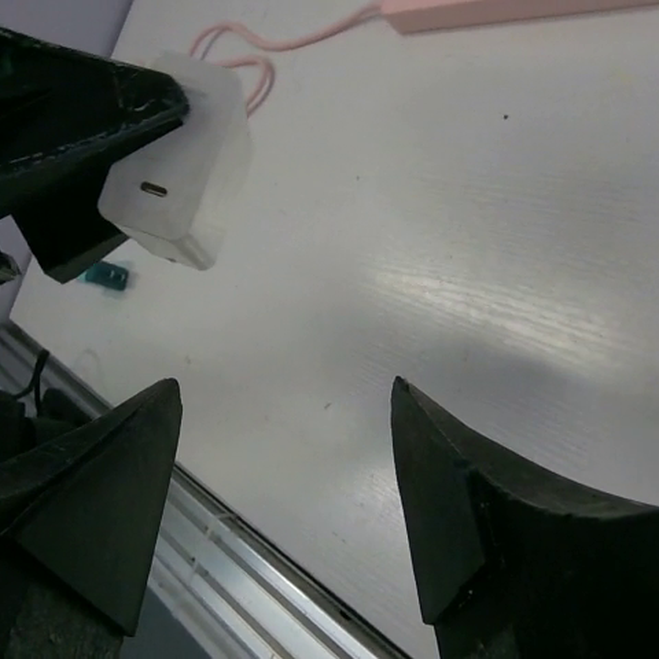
Say whether the arm needs to shift left or right to align with the white charger block at (x=170, y=192).
1: left 2: right
1
After a 0.06 m push forward along its pointing axis, is the end effector still shy of the white charger block at (x=170, y=192)?
1: Yes 2: No
2
